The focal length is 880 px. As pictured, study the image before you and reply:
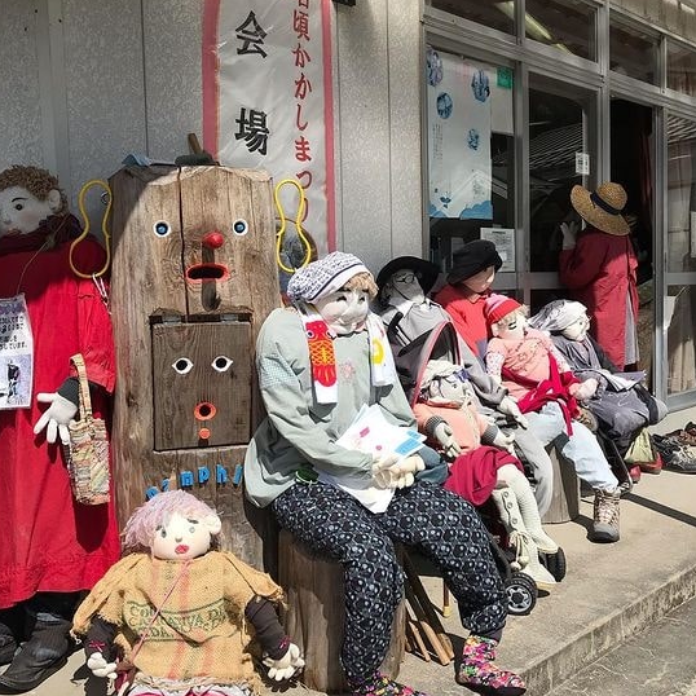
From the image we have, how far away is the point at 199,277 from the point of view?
3171 mm

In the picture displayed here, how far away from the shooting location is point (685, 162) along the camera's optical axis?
308 inches

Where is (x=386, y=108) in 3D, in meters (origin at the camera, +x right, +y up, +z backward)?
(0.20, 1.24, -4.59)

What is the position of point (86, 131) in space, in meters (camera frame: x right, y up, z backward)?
(-0.99, 0.82, -3.32)

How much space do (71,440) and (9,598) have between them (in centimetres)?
59

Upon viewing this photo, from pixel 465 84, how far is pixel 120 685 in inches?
151

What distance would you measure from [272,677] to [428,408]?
4.80 ft

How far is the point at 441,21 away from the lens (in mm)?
4935

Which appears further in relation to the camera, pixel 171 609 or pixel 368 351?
pixel 368 351

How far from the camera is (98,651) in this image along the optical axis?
2603 millimetres

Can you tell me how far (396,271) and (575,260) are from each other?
2193mm

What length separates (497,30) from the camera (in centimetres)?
541

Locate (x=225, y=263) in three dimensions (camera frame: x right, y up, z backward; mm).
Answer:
(-442, 306, -3178)

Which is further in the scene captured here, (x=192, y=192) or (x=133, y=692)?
(x=192, y=192)

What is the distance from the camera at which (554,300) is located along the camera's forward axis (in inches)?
234

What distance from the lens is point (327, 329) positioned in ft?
10.5

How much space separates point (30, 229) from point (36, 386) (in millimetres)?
555

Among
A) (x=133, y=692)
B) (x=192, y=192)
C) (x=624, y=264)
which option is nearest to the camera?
(x=133, y=692)

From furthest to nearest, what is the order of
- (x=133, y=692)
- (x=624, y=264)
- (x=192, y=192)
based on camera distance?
1. (x=624, y=264)
2. (x=192, y=192)
3. (x=133, y=692)

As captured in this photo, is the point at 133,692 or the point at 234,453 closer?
the point at 133,692

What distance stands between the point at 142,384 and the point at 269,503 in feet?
2.02

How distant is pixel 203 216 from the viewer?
3130mm

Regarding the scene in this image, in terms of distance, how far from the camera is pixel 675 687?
3.25 meters
